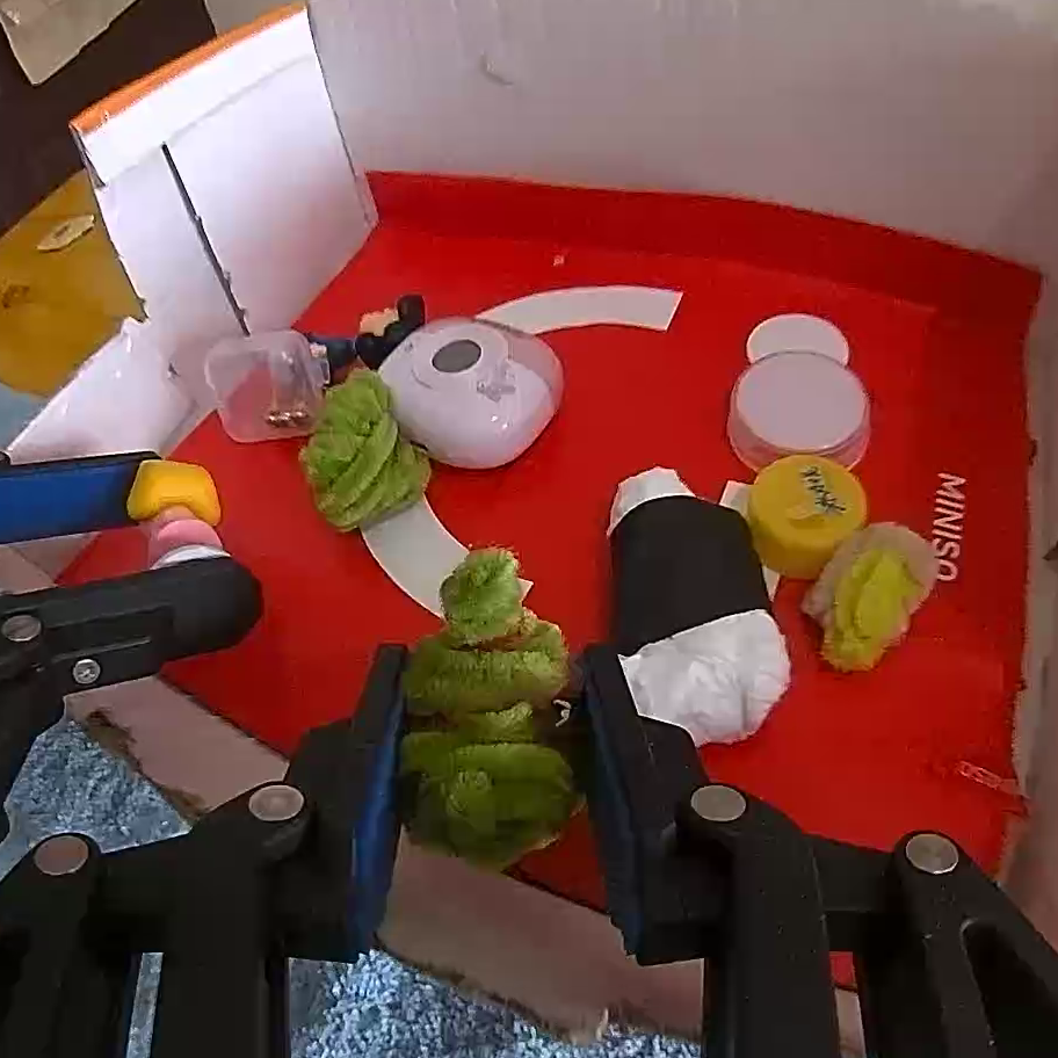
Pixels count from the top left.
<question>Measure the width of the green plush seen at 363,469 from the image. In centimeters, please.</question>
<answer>Roughly 2.6cm.</answer>
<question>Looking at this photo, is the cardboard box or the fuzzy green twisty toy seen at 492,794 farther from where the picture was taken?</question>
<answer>The cardboard box.</answer>
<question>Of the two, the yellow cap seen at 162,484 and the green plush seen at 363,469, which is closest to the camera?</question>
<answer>The yellow cap.</answer>
